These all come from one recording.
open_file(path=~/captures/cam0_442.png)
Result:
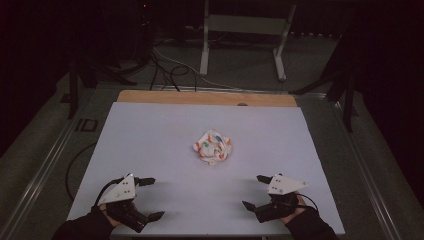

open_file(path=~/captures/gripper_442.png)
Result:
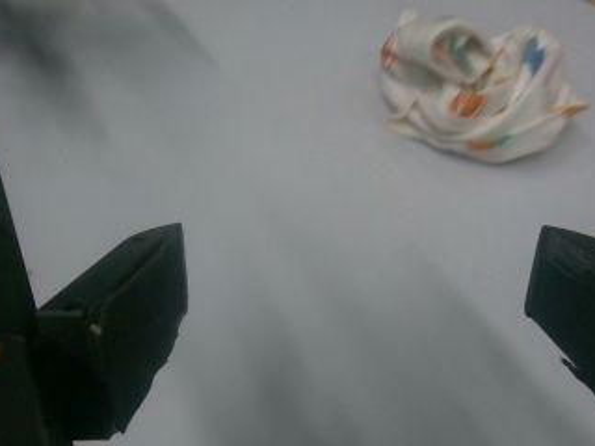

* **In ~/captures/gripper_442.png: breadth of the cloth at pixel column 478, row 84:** 66 millimeters
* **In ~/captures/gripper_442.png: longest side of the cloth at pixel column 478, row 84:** 124 millimeters
